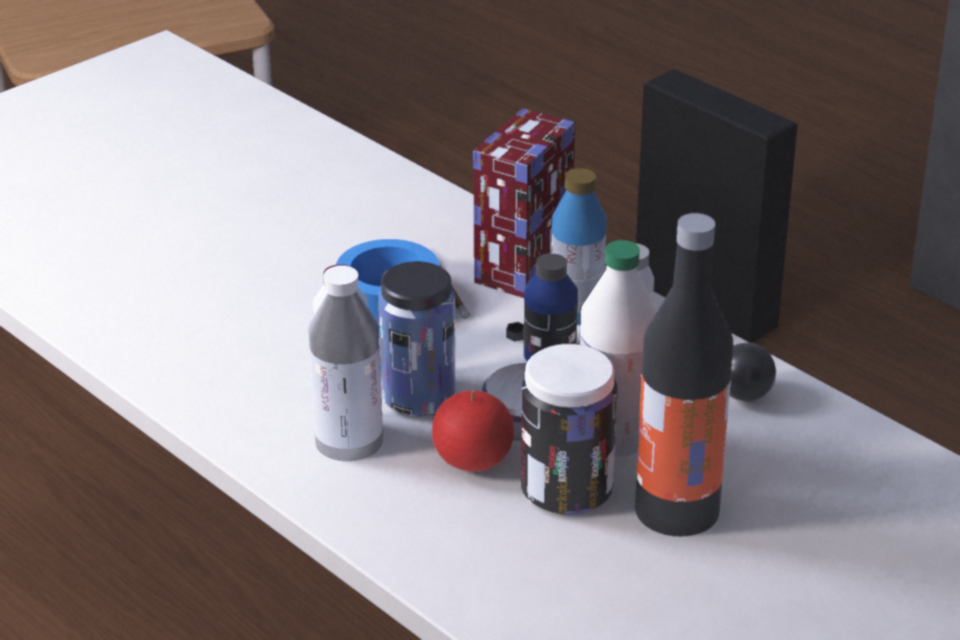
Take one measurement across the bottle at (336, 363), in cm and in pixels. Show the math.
Actual span ~ 6.3 cm
Endpoints: (310, 365), (379, 361)
Span in the image = sqrt((379 - 310)**2 + (365 - 361)**2) = 69 px
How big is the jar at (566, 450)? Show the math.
Actual span ~ 15.2 cm
Endpoints: (564, 514), (571, 344)
Span in the image = sqrt((571 - 564)**2 + (514 - 344)**2) = 170 px
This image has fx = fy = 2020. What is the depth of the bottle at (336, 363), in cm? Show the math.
Distance from the camera = focal length * actual span / span in the image = 2020 * 6.3 / 69 = 184.4 cm
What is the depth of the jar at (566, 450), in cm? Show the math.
Distance from the camera = focal length * actual span / span in the image = 2020 * 15.2 / 170 = 180.6 cm
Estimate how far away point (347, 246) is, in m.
2.182
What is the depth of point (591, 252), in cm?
201.0
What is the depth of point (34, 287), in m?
2.117
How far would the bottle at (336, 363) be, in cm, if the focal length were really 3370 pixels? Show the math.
Distance from the camera = focal length * actual span / span in the image = 3370 * 6.3 / 69 = 307.7 cm
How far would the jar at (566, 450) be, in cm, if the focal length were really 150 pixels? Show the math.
Distance from the camera = focal length * actual span / span in the image = 150 * 15.2 / 170 = 13.4 cm
